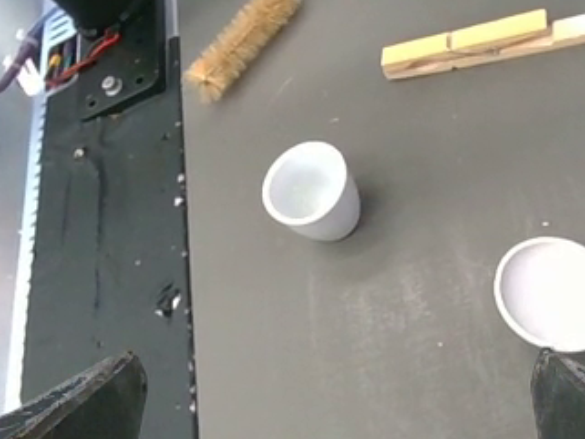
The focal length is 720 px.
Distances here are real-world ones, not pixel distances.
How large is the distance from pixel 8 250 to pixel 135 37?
174 mm

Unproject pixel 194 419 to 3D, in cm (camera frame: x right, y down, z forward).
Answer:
(-4.9, 10.2, 36.0)

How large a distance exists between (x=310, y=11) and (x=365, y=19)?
44 mm

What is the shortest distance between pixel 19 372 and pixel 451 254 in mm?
266

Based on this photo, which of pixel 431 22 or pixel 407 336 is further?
pixel 431 22

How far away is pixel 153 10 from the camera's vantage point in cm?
53.6

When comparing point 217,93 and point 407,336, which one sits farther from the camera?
point 217,93

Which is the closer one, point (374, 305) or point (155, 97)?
point (374, 305)

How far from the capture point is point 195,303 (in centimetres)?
39.7

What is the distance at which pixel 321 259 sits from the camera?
0.37 metres

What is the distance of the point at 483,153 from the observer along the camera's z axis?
35.3cm

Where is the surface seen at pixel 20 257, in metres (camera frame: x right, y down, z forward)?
(-0.176, 0.026, 0.481)

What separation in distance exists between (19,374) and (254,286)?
6.26 inches

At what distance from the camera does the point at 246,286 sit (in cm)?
38.5

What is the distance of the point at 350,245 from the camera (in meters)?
0.37

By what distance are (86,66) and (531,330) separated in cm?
39.2

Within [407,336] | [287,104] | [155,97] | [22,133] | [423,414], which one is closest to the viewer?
[423,414]

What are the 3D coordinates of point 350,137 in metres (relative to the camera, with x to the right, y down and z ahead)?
(0.033, -0.045, 0.401)

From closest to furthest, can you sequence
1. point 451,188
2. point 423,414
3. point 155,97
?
point 423,414
point 451,188
point 155,97

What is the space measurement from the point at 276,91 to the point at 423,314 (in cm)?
18.5

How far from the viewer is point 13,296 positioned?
0.47 metres

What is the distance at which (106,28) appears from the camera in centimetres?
54.1

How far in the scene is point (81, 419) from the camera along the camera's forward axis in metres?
0.12
